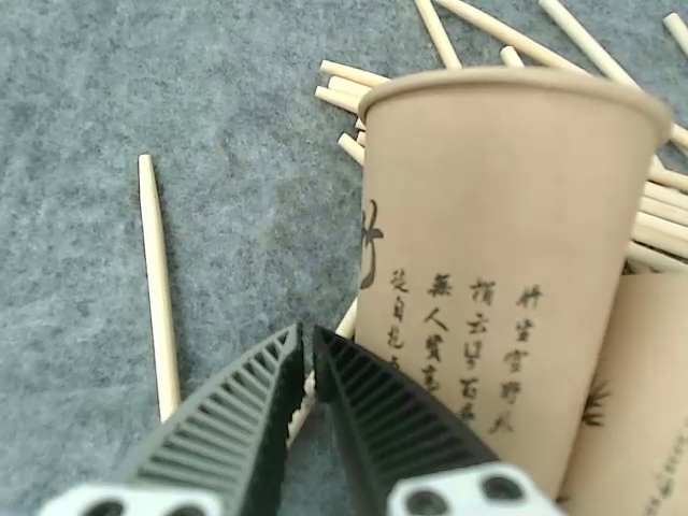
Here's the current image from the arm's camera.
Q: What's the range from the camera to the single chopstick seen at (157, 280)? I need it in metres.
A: 0.161 metres
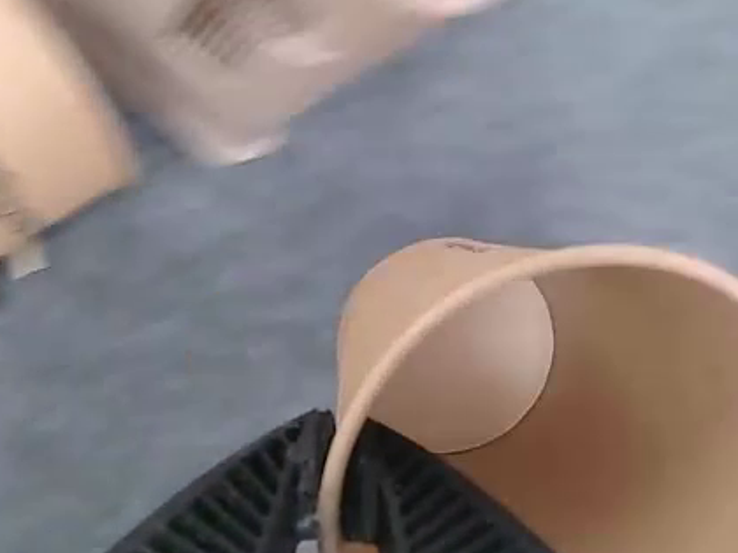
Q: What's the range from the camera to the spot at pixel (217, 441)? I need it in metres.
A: 0.295 metres
